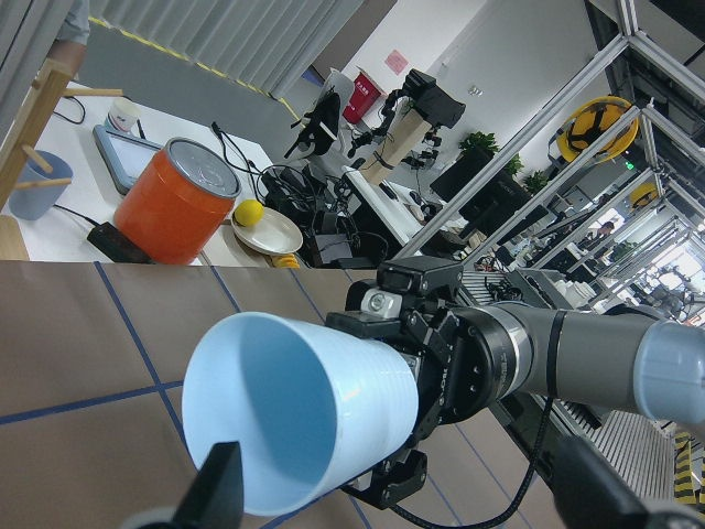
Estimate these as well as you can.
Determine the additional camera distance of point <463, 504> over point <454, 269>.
~742 mm
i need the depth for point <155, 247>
~992 mm
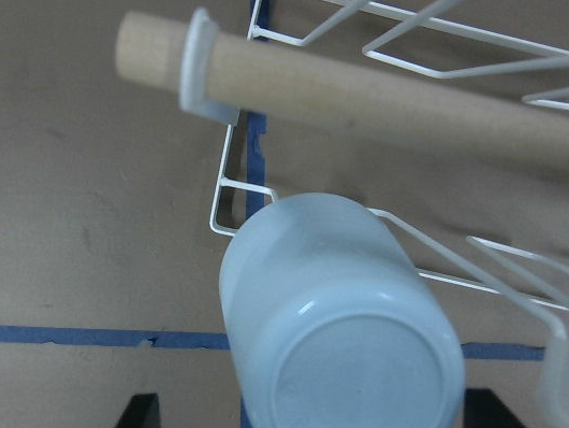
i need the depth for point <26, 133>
~268 mm
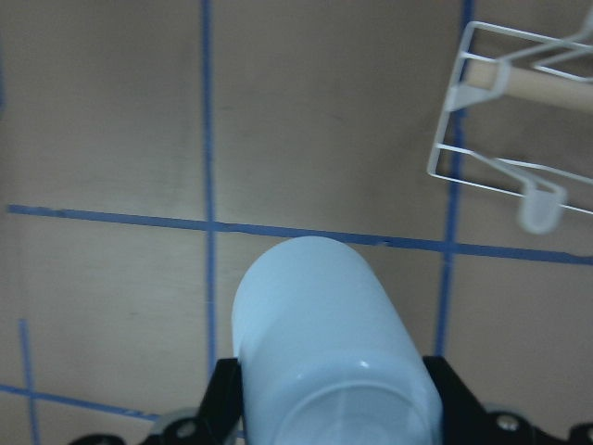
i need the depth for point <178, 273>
~471 mm
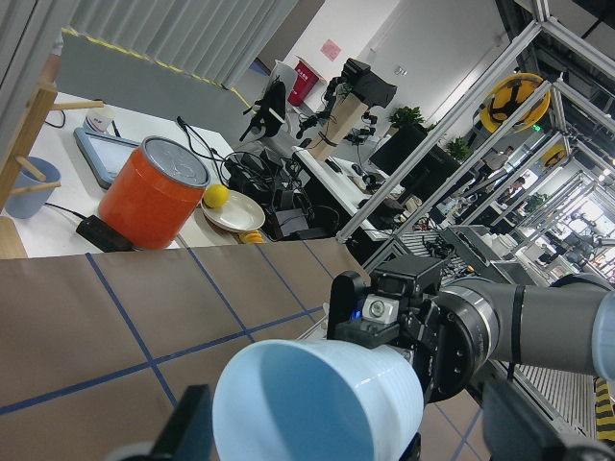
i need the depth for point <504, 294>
~417 mm
